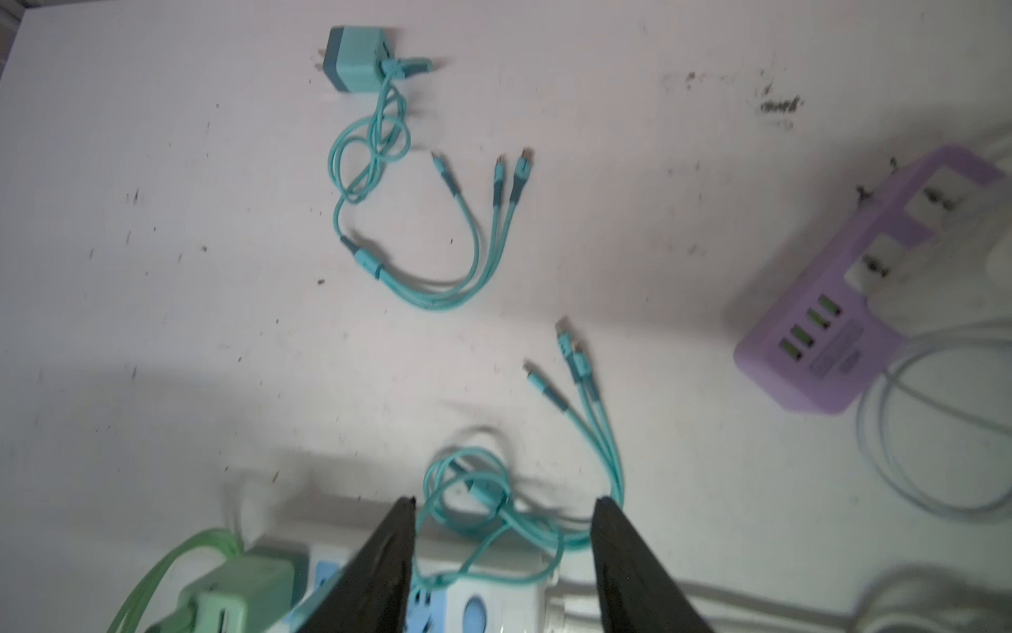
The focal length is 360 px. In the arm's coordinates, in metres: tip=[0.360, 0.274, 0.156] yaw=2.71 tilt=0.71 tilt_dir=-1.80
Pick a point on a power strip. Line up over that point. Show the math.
Power strip: at (817, 350)
Where the gripper would land: (539, 444)
Gap right in the picture ~ 0.151 m
Gap up in the picture ~ 0.049 m
Picture right, in the arm's axes = (cos(yaw), sin(yaw)) = (cos(2.71), sin(2.71)) = (-0.908, 0.418)
Picture up, in the arm's axes = (-sin(yaw), cos(yaw)) = (-0.418, -0.908)
Move = gap right * picture right + gap up * picture up = 0.151 * (-0.908, 0.418) + 0.049 * (-0.418, -0.908) = (-0.158, 0.019) m
Goal = tip + move = (0.360, 0.274) + (-0.158, 0.019) = (0.202, 0.293) m
Distance to move = sqrt((-0.158)**2 + 0.019**2) = 0.159 m
Already lined up (within 0.02 m)? 0.159 >= 0.02, so no
